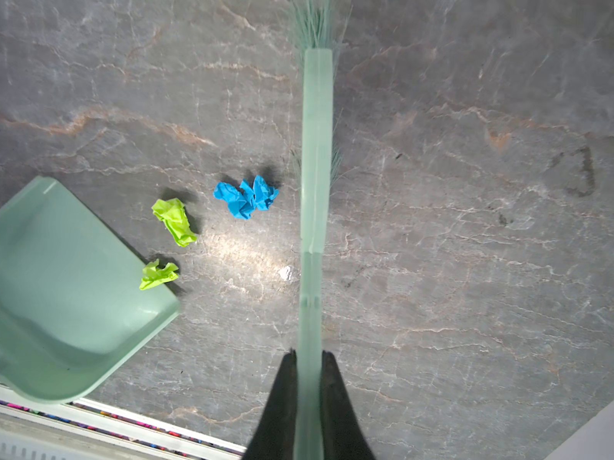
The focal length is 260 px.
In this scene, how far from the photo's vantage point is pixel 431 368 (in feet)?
0.923

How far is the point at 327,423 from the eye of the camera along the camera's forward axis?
0.217ft

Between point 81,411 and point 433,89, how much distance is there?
46.6cm

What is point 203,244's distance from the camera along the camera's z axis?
0.736 feet

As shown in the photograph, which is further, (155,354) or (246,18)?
(155,354)

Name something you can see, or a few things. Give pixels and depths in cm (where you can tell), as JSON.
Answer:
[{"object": "table", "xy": [492, 278], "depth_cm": 24.3}, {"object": "dustpan", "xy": [45, 286], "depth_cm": 22.9}, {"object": "brush", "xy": [317, 160]}]

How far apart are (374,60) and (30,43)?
0.234 meters

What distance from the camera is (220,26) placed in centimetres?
16.9

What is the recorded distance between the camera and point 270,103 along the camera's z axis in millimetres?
186

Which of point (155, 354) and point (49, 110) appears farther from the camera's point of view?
point (155, 354)

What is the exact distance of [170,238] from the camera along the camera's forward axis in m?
0.222

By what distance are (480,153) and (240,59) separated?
0.631 ft

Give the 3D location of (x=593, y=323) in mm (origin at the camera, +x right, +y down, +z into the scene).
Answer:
(291, 89, 266)

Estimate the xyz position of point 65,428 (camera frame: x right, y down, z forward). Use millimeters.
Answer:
(-283, 217, 308)

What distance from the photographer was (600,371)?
29.0cm

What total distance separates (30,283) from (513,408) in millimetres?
511

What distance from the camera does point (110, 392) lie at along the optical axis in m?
0.284

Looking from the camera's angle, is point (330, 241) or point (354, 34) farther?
point (330, 241)
